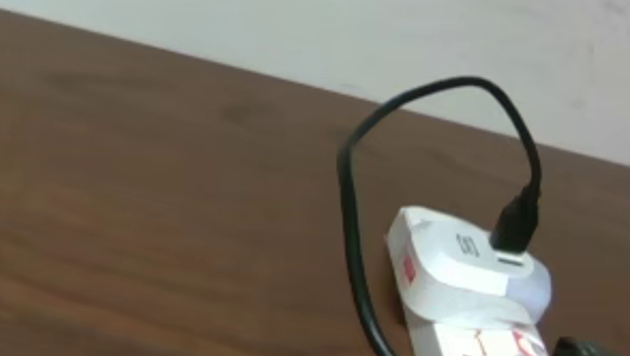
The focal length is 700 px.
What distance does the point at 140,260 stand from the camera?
0.355m

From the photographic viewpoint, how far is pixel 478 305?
1.154ft

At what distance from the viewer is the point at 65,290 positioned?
0.320 m

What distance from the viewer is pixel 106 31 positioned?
0.597m

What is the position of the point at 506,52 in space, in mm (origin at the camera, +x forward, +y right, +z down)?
(638, 160, -108)

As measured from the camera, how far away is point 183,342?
1.048ft

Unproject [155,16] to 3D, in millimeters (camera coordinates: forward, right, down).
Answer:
(594, -140, -142)

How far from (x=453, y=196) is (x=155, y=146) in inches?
8.32

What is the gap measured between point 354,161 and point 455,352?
0.655 feet

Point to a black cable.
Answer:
[363, 303]

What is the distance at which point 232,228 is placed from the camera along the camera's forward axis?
1.323ft

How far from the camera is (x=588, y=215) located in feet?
1.888

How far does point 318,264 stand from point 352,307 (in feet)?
0.114

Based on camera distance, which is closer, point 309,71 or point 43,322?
point 43,322

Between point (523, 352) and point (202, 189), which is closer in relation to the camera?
point (523, 352)

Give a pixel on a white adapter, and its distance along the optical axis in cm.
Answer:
[472,251], 35.9 cm

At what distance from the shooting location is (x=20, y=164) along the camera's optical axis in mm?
390

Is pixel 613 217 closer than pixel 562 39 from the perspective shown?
Yes

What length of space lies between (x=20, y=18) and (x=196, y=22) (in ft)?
0.503
